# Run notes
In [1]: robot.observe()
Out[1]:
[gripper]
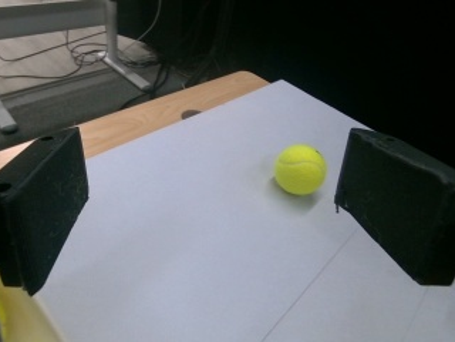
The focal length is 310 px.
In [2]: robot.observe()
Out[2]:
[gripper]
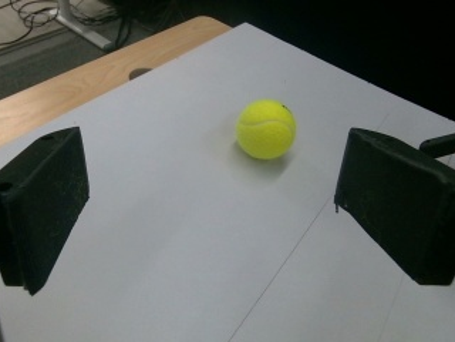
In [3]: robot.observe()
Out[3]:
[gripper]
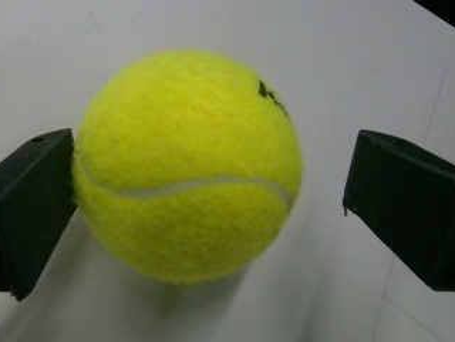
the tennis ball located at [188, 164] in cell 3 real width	56mm.
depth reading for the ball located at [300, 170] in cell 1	385mm.
